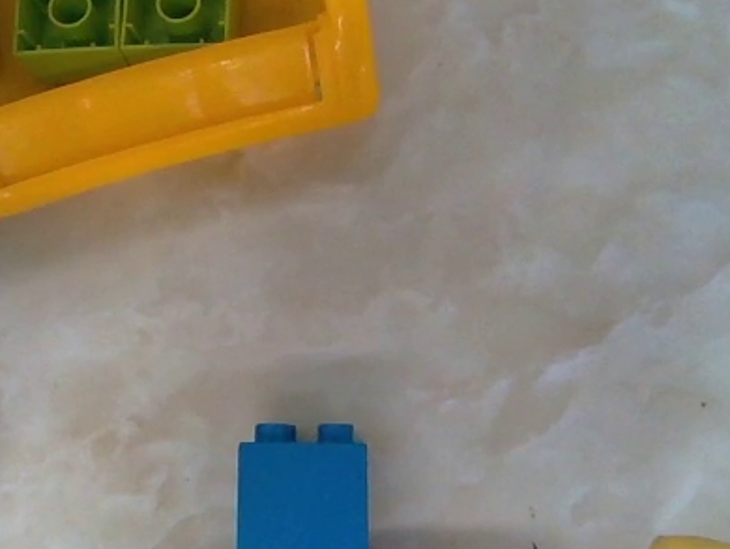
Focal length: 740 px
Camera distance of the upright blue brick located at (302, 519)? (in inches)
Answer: approx. 6.9 inches
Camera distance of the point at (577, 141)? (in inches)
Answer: approx. 9.1 inches
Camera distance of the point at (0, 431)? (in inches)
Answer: approx. 8.2 inches
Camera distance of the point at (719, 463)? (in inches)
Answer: approx. 8.3 inches
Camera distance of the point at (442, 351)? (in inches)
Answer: approx. 8.5 inches
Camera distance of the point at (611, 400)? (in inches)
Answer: approx. 8.4 inches
